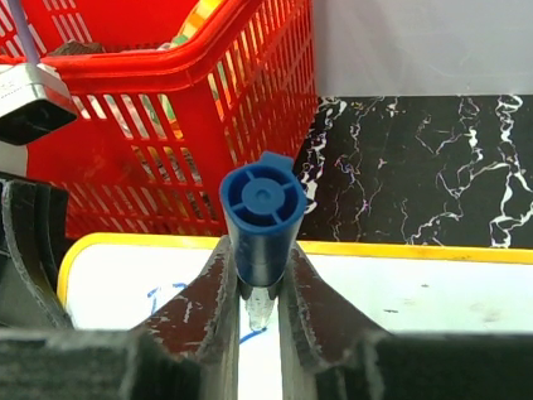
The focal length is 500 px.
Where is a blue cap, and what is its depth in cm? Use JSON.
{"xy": [265, 202], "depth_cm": 7.5}
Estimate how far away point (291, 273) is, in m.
0.11
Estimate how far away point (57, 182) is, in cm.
46.4
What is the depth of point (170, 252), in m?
0.24
